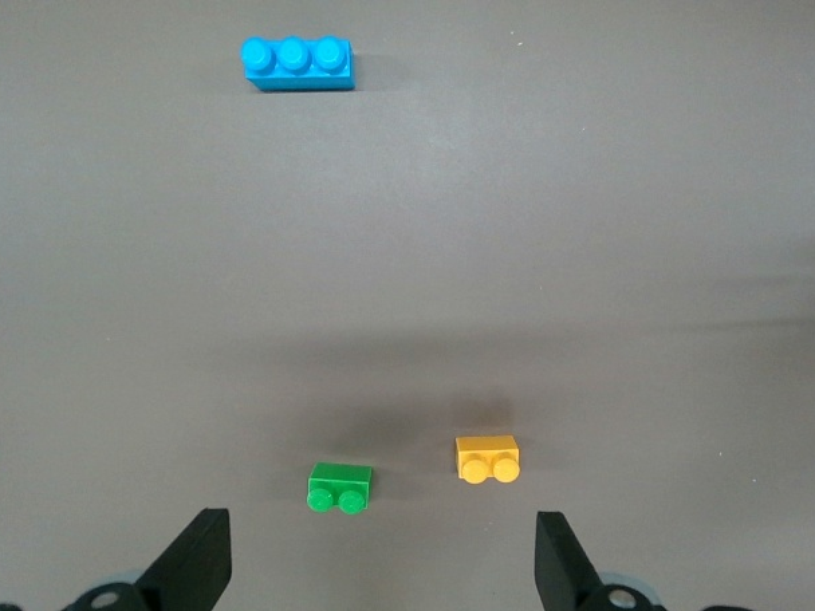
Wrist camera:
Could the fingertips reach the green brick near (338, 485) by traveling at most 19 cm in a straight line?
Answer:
no
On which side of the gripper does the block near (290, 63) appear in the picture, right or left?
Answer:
left
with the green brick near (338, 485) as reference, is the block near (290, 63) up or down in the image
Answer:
up
